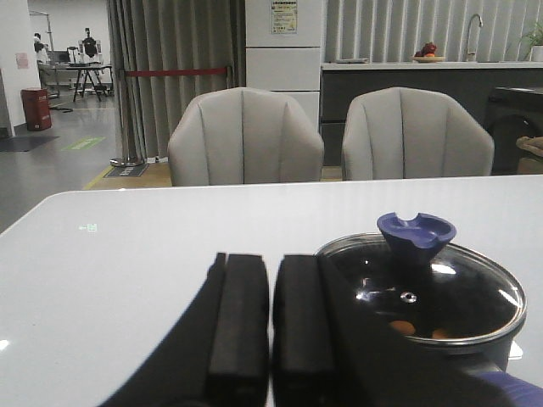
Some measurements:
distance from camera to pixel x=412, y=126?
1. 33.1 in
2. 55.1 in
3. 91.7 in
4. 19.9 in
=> 2
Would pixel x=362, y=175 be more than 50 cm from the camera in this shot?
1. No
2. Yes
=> 2
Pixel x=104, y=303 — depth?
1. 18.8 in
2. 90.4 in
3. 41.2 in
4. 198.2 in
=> 1
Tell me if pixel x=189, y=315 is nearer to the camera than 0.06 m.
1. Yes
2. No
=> 2
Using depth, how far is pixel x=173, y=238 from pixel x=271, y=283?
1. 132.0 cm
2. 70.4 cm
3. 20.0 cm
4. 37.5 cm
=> 3
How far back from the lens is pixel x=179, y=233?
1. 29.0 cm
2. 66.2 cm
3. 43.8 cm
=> 2
